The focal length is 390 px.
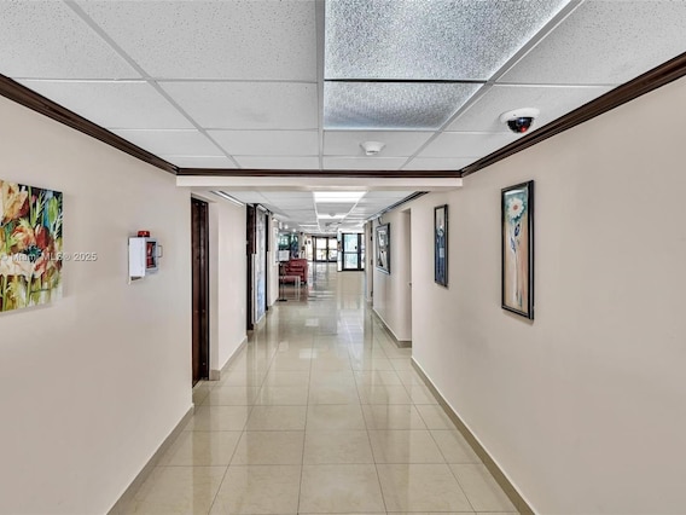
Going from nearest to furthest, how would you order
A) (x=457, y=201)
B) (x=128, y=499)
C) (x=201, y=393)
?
(x=128, y=499)
(x=457, y=201)
(x=201, y=393)

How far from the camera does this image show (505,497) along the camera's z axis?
9.03 ft

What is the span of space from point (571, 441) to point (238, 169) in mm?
3051

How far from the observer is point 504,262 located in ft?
9.21

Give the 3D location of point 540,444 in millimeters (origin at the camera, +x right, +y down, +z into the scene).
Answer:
(1172, 1111, 2371)

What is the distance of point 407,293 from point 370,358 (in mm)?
1357

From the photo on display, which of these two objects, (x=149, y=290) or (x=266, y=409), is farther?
(x=266, y=409)

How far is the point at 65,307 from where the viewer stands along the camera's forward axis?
1.94 metres

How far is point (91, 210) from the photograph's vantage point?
2.16m

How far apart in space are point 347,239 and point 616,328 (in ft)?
64.5

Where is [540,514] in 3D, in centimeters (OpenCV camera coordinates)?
(117, 153, 237)

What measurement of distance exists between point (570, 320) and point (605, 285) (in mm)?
329

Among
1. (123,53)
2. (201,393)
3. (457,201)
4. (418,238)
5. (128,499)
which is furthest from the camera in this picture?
(418,238)

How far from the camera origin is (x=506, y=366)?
2.82 meters

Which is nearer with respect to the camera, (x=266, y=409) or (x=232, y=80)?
(x=232, y=80)

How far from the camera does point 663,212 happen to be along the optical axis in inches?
60.5

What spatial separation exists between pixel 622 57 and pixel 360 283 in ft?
48.7

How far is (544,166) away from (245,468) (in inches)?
119

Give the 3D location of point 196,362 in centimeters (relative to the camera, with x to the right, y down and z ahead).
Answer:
(-187, 133, 490)

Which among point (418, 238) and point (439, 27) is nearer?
point (439, 27)

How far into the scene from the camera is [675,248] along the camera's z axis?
1488 millimetres

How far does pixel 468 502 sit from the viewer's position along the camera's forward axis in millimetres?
2709

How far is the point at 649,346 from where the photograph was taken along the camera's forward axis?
1.61 meters
